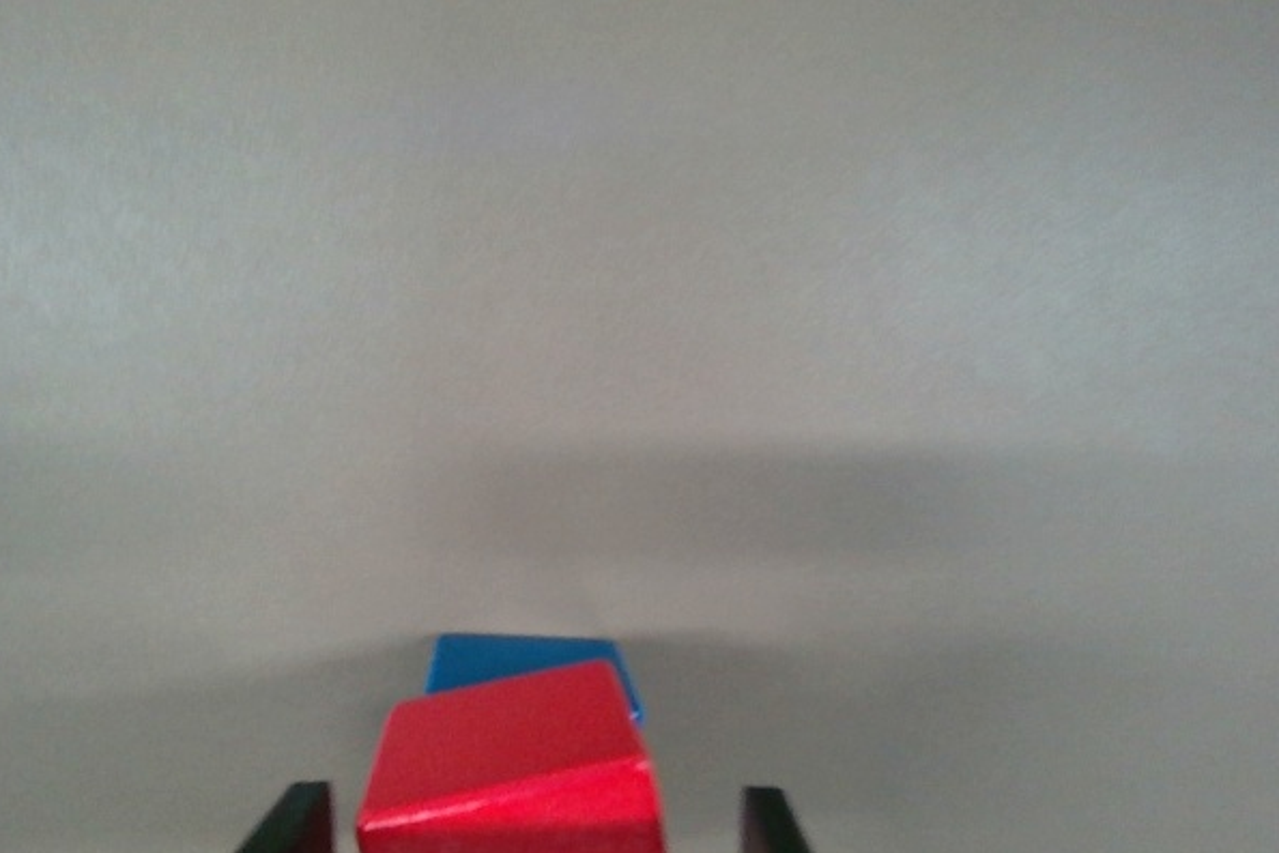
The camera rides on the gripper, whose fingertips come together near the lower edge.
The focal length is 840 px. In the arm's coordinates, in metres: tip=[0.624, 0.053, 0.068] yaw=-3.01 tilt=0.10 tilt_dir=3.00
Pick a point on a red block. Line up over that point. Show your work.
Red block: at (512, 815)
Where the gripper would land: (546, 819)
Offset right in the picture ≈ -0.006 m
Offset up in the picture ≈ 0.012 m
Picture right, in the arm's axes = (cos(yaw), sin(yaw)) = (cos(-3.01), sin(-3.01)) = (-0.991, -0.131)
Picture up, in the arm's axes = (-sin(yaw), cos(yaw)) = (0.131, -0.991)
Move = offset right × picture right + offset up × picture up = -0.006 × (-0.991, -0.131) + 0.012 × (0.131, -0.991) = (0.008, -0.011) m
Goal = tip + move = (0.624, 0.053) + (0.008, -0.011) = (0.632, 0.042) m
Length of the move = √(0.008² + (-0.011)²) = 0.014 m
Already lined up (within 0.02 m)? 0.014 < 0.02, so yes
